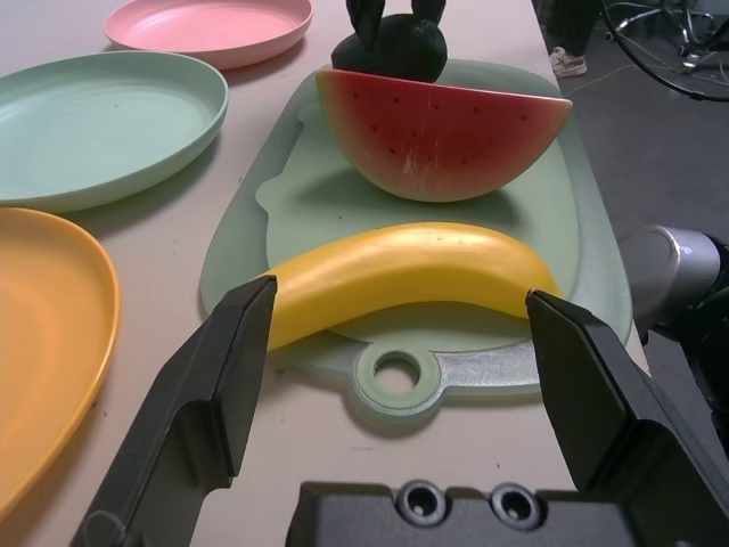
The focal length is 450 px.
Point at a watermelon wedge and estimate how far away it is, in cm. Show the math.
Position in the image: (426, 141)
Opposite edges: (331, 129), (539, 156)
Size in pixels = √((539 − 331)² + (156 − 129)²) = 210 px
Physical size ≈ 11.4 cm
Depth = focal length × physical size / size in pixels = 450 × 11.4 / 210 = 24.4 cm
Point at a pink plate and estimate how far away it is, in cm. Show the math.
Position in the image: (226, 33)
Opposite edges: (106, 34), (303, 34)
Size in pixels = 303 − 106 = 197 px
Physical size ≈ 18.1 cm
Depth = focal length × physical size / size in pixels = 450 × 18.1 / 197 = 41.3 cm
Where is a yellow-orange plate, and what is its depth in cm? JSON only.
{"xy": [59, 287], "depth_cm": 22.0}
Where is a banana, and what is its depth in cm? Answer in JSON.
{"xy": [368, 272], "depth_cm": 18.8}
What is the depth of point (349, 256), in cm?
19.0
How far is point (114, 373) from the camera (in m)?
0.195
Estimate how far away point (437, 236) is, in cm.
19.7
